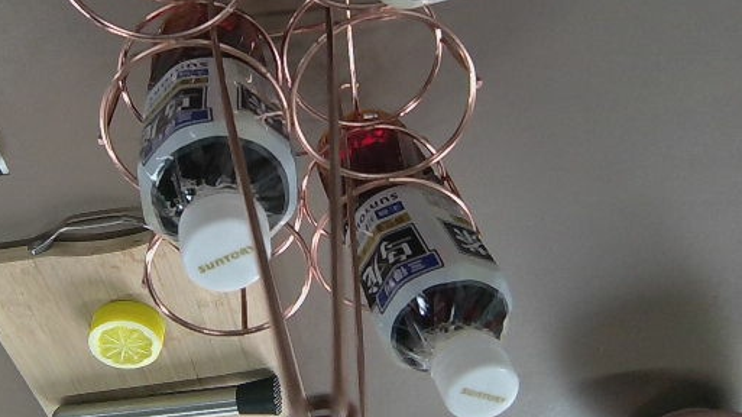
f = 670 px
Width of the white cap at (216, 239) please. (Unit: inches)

1.1 in.

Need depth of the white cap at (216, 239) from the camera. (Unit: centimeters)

24.7 cm.

